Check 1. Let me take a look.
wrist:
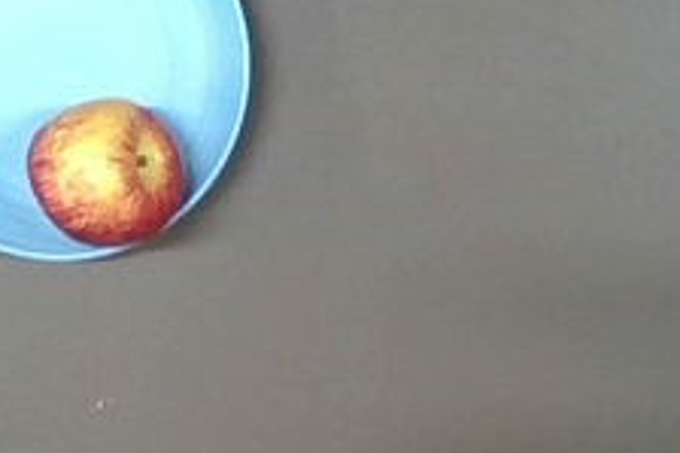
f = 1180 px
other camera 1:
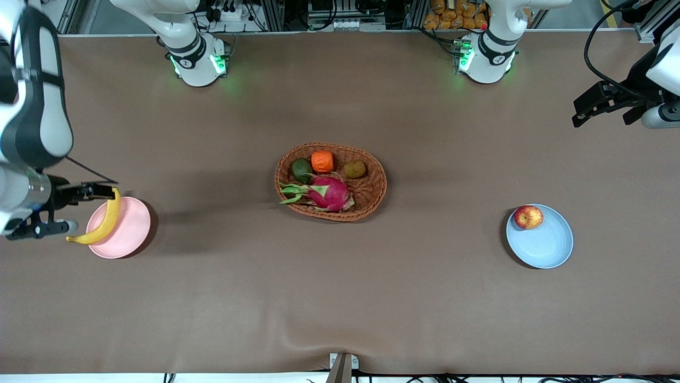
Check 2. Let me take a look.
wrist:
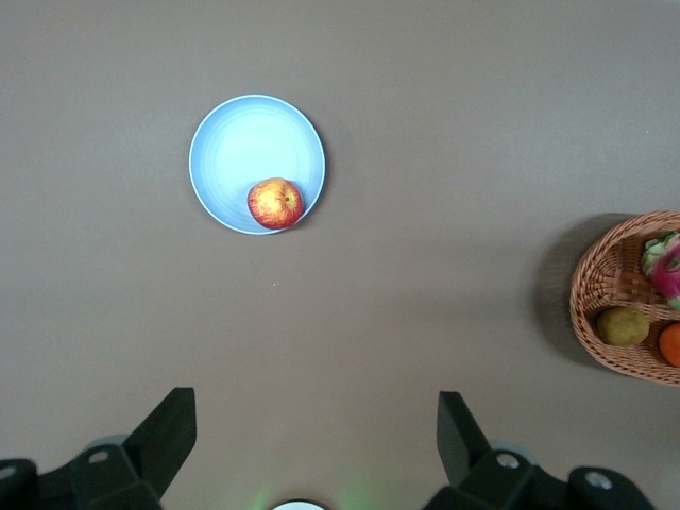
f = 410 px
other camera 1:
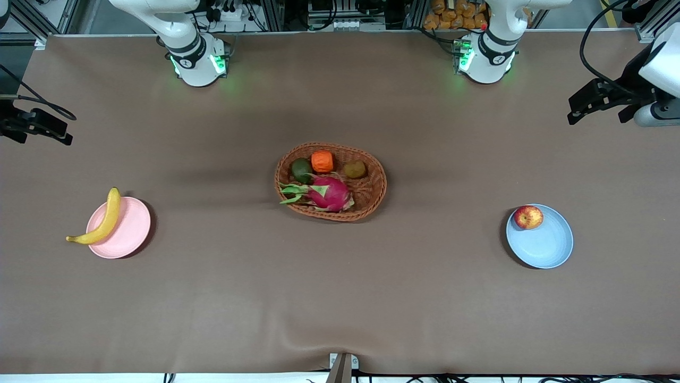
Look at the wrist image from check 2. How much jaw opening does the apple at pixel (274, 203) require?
7.2 cm

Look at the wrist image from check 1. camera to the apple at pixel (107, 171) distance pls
57.2 cm

